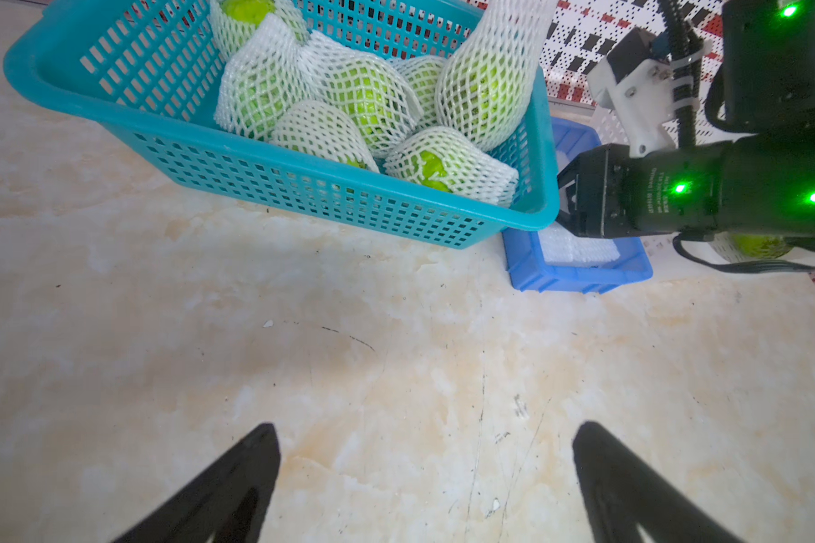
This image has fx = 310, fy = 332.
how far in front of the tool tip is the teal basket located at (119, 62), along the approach 20.5 cm or so.
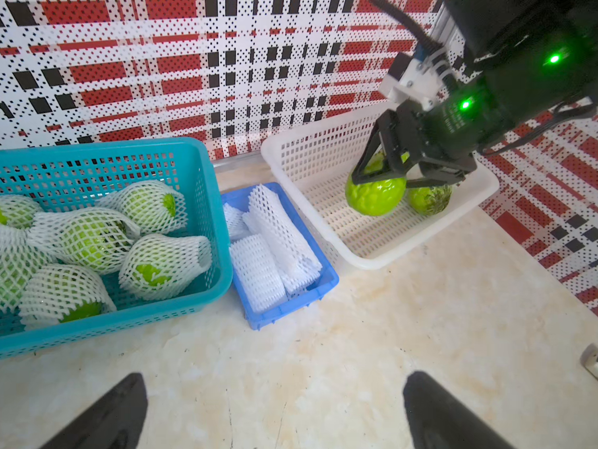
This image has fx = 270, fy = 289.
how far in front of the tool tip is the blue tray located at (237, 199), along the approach 34.9 cm or so.
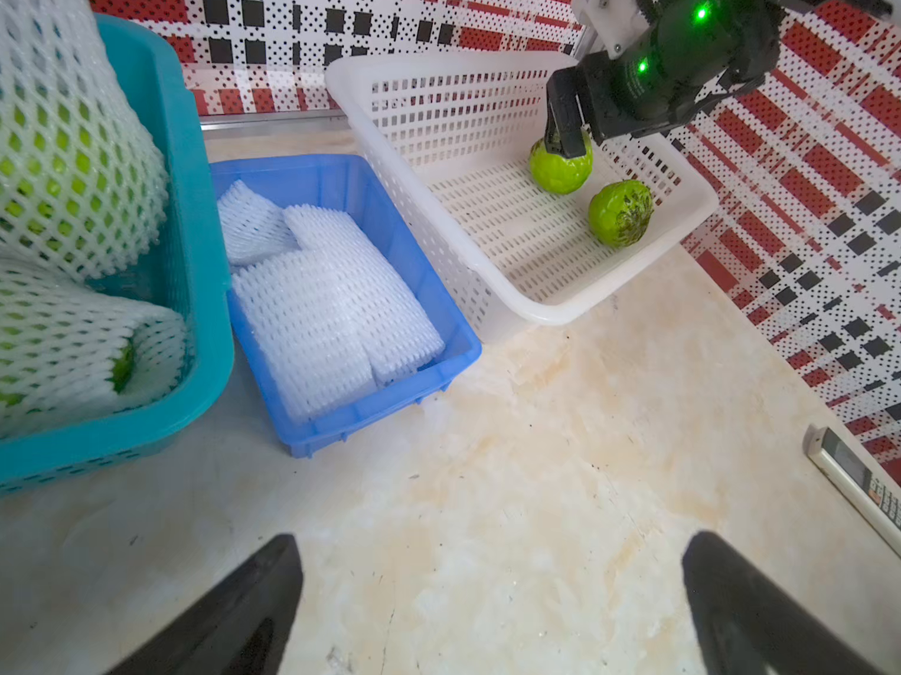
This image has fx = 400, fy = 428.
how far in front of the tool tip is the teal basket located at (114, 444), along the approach 4.5 cm or so.
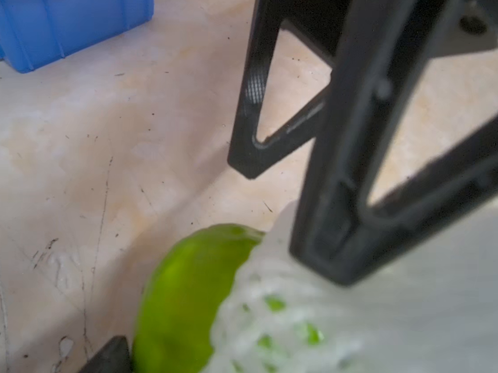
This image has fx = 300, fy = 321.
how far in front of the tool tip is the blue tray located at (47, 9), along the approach 15.3 cm or so.
